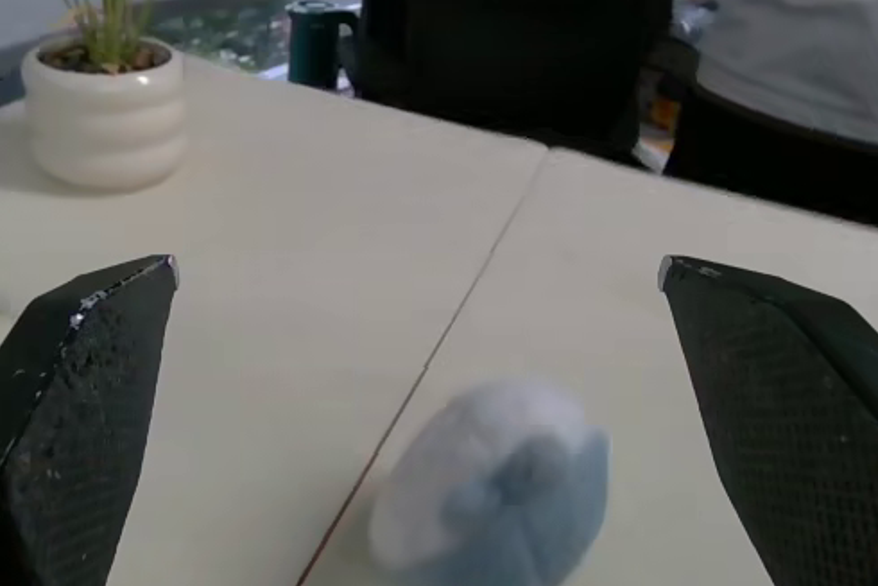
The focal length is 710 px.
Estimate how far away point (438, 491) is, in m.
0.186
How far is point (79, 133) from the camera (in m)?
0.405
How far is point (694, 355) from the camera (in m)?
0.093
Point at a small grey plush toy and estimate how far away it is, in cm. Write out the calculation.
Pixel: (488, 515)
Edges: (410, 448), (587, 550)
Apparent size = √((587 - 410)² + (550 - 448)²) = 204 px
Physical size ≈ 5.5 cm
Depth = focal length · physical size / apparent size = 710 · 5.5 / 204 = 19.1 cm
